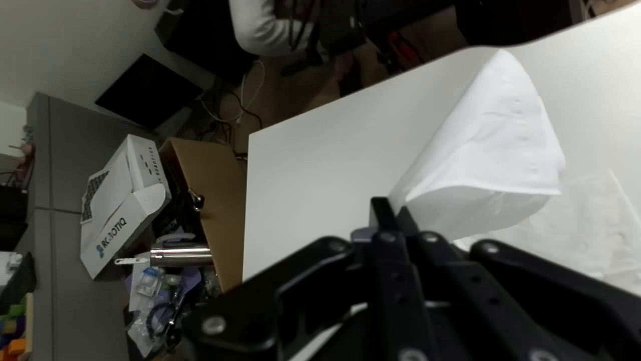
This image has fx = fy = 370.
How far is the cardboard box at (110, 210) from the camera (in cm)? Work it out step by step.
Real size: about 45.7 cm
Endpoints: (80, 244), (159, 157)
Size in pixels = sqrt((159 - 80)^2 + (244 - 157)^2) = 118 px
Distance from the camera = focal length * real size / size in pixels = 370 * 45.7 / 118 = 143.3 cm
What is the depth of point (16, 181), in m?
1.67
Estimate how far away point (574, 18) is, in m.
0.66
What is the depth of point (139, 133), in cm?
220.6
